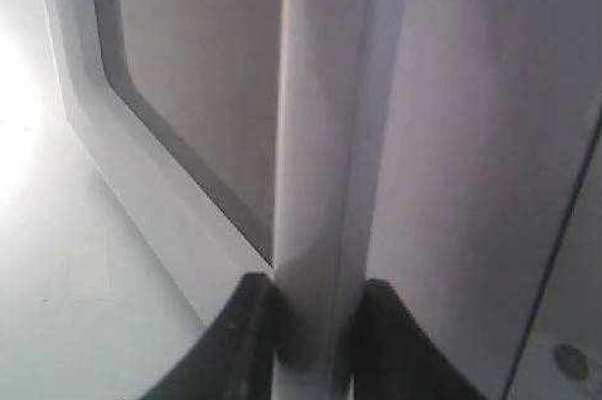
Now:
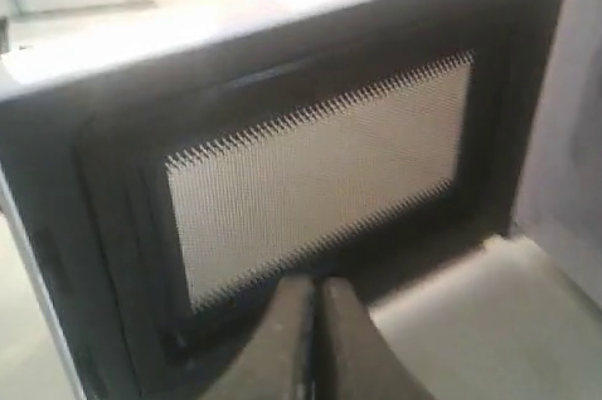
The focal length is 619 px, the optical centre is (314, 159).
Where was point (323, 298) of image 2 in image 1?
on the gripper
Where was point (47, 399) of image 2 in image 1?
out of view
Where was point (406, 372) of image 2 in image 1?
on the gripper
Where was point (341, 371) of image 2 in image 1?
on the gripper
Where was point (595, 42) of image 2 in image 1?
out of view
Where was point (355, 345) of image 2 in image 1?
on the gripper
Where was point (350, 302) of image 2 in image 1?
on the gripper
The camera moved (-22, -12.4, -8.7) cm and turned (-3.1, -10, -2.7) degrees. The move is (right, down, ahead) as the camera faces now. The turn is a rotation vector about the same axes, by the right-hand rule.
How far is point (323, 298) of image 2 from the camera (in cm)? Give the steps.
In image 1: it moves with the camera, so can't triangulate
Depth: about 10.6 cm
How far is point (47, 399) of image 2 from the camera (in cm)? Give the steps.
In image 1: out of view, so can't triangulate
Depth: about 41.5 cm
